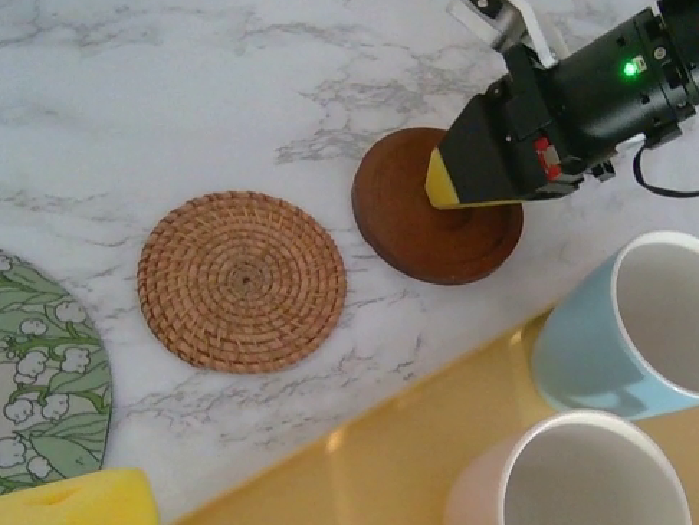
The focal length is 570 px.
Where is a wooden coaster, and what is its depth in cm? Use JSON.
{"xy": [420, 222], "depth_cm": 34.0}
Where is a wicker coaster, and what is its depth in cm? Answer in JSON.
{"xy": [242, 281], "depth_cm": 30.1}
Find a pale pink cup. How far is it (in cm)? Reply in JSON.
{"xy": [593, 524], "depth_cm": 25.9}
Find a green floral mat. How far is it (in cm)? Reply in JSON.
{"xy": [32, 373], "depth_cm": 25.7}
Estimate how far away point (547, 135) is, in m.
0.267
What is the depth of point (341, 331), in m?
0.312
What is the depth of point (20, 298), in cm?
26.8
